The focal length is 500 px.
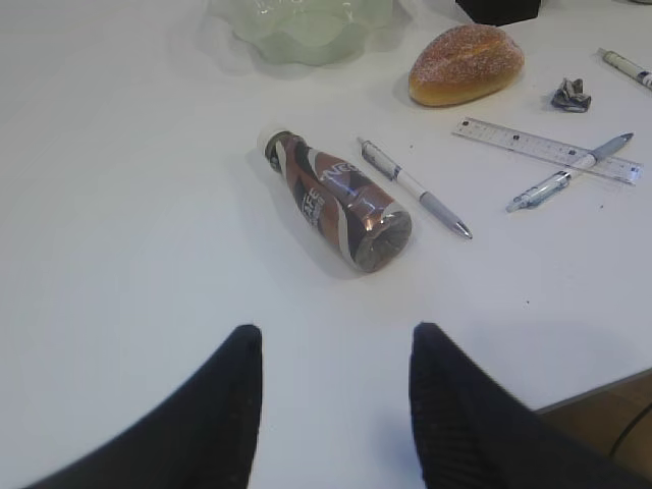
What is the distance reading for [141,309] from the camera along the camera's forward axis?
38.9 centimetres

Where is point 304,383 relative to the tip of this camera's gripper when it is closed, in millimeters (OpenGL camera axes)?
(-18, -75, -223)

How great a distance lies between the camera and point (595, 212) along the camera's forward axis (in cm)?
41.2

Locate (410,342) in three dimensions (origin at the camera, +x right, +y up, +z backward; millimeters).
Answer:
(59, -82, -355)

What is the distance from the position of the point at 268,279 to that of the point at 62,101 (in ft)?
1.129

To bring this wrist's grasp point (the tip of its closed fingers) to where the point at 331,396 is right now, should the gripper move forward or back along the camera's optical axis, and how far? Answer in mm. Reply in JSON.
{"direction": "forward", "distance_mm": 216}

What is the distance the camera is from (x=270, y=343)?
1.190ft

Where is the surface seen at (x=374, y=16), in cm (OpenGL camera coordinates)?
(5.6, 24.8, -59.2)

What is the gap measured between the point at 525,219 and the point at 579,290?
0.071 m

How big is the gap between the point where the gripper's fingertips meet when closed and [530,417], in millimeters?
50

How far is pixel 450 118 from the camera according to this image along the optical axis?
49.5 cm

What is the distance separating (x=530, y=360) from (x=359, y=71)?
35.0 cm

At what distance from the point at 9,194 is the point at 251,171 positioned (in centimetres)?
22.7

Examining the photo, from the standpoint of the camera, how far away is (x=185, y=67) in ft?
1.902

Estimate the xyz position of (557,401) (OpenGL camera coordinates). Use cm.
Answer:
(14.9, -11.2, -32.6)

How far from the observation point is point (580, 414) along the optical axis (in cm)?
32.5

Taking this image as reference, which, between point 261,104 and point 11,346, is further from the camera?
point 261,104

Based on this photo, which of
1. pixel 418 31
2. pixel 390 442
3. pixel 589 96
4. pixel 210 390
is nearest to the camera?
pixel 210 390

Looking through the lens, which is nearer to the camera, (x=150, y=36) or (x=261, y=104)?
(x=261, y=104)

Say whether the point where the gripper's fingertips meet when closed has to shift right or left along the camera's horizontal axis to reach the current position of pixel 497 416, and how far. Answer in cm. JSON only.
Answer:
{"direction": "right", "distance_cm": 2.5}

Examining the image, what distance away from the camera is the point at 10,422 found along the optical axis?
34.3 centimetres

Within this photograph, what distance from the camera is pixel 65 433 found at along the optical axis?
33.6 centimetres

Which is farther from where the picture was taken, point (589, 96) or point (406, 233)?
point (589, 96)

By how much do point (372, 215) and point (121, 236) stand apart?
0.734ft

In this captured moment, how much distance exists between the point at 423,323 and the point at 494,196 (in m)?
0.140

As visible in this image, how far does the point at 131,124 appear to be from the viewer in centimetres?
52.4

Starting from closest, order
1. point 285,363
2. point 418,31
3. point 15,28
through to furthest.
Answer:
point 285,363 < point 418,31 < point 15,28
